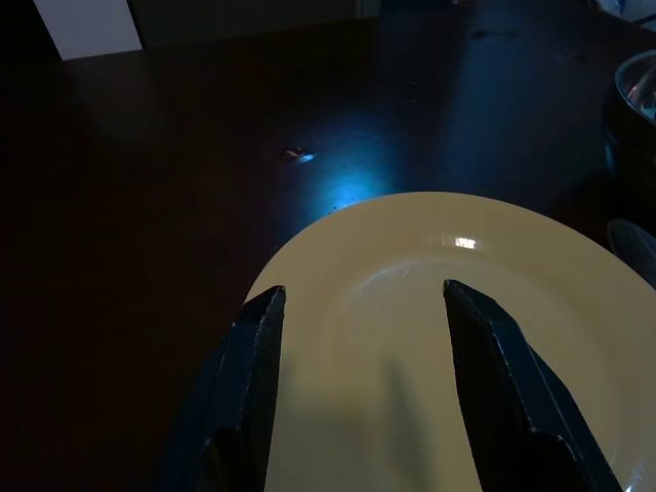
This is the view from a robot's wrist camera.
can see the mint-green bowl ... No
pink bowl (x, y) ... No pink bowl visible
